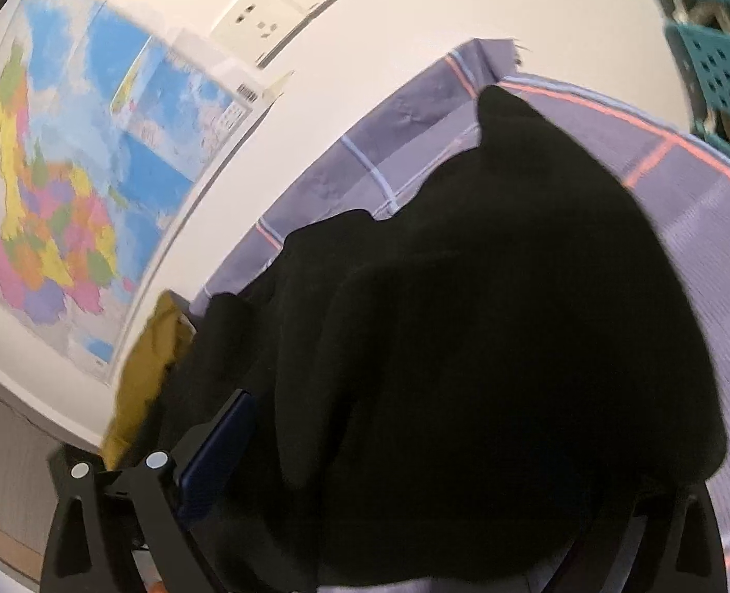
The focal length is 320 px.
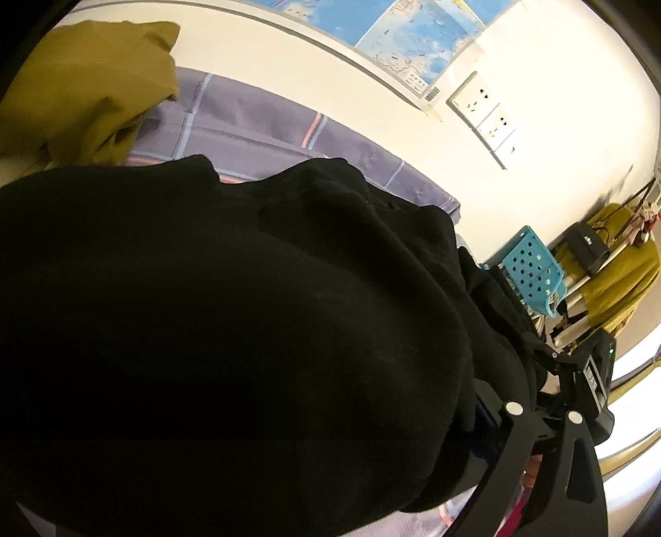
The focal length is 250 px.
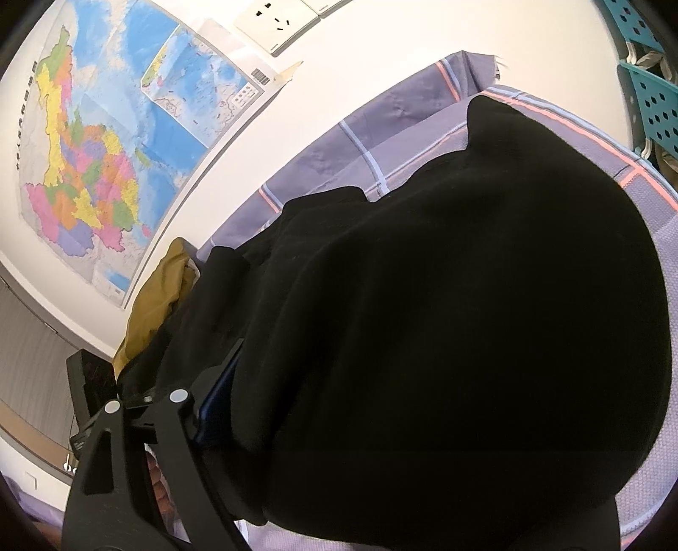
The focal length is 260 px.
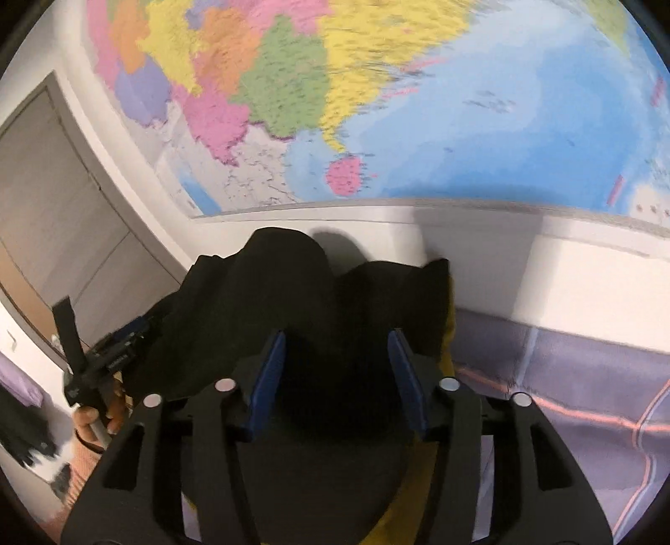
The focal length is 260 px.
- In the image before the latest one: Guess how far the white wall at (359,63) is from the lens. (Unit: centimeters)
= 24.5
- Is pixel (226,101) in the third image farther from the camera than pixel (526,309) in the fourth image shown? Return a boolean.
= true
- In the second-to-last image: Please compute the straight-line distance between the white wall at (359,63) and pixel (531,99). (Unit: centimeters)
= 20.8
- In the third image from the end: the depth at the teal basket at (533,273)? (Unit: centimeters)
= 62.2
